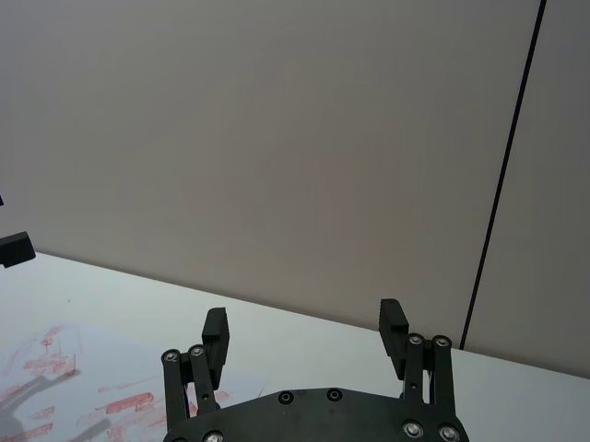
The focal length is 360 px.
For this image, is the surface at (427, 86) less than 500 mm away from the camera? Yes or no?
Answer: Yes
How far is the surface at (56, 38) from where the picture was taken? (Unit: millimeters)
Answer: Roughly 444 mm.
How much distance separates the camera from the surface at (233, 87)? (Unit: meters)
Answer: Roughly 0.393 m from the viewpoint.
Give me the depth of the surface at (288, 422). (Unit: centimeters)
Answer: Roughly 9.4 cm.
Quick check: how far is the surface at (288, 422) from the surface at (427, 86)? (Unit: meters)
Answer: The distance is about 0.318 m.
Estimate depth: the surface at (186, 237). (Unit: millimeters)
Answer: Roughly 509 mm from the viewpoint.
